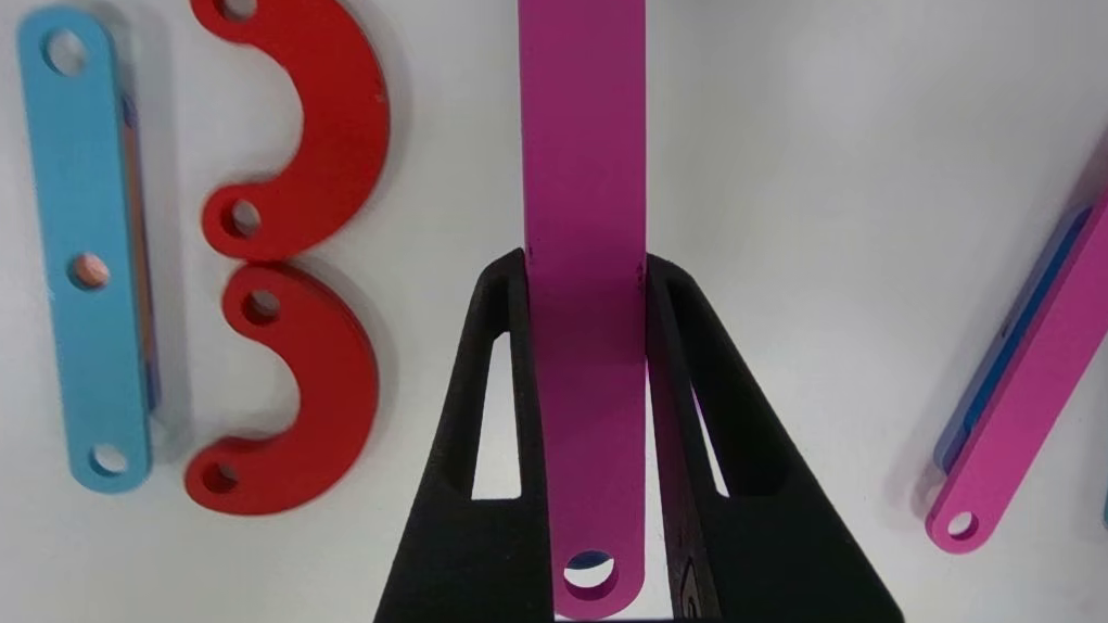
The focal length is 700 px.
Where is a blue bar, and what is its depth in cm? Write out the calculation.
Pixel: (86, 246)
Edge pixels: (66, 6), (126, 490)
Apparent span = sqrt((126 - 66)^2 + (490 - 6)^2) = 488 px
True span ≈ 11.9 cm
Distance from the camera = focal length * true span / apparent span = 700 * 11.9 / 488 = 17.1 cm
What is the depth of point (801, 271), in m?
0.19
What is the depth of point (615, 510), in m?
0.13
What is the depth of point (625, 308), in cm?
12.1
